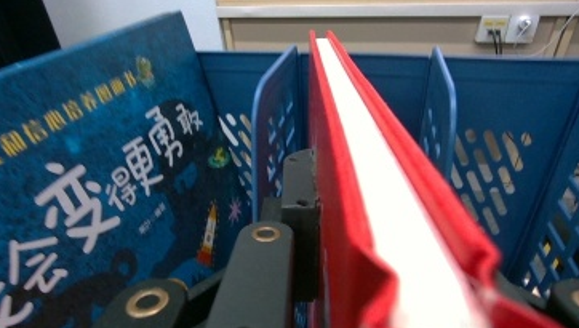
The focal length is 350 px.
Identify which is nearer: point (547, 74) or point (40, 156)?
point (40, 156)

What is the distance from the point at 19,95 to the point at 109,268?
8.2cm

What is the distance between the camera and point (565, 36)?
1095mm

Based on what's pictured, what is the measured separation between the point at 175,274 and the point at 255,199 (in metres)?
0.08

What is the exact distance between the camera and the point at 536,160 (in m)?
0.21

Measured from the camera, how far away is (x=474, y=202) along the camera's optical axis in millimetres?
240

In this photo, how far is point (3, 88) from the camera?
12.4 centimetres

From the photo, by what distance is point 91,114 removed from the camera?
0.513 ft

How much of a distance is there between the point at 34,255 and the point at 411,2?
1290mm

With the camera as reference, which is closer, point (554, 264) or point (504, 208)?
point (554, 264)

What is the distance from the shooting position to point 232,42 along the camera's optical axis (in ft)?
4.51

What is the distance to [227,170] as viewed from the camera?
26.6 centimetres

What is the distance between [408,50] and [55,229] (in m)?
1.29

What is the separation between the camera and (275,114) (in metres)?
0.18

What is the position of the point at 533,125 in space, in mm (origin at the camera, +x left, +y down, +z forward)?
(-146, -23, 201)

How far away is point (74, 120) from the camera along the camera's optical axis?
0.487 ft

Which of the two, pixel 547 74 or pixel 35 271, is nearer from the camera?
pixel 35 271

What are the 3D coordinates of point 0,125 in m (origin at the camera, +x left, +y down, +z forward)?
(0.100, -0.013, 0.122)

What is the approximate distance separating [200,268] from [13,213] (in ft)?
0.40

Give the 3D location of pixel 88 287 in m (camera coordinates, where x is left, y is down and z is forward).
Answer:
(0.086, 0.053, 0.153)

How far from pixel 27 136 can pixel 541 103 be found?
251 mm

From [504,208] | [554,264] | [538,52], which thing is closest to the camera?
[554,264]

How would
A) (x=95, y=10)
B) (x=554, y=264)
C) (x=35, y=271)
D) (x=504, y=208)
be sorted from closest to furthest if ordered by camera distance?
(x=35, y=271), (x=554, y=264), (x=504, y=208), (x=95, y=10)
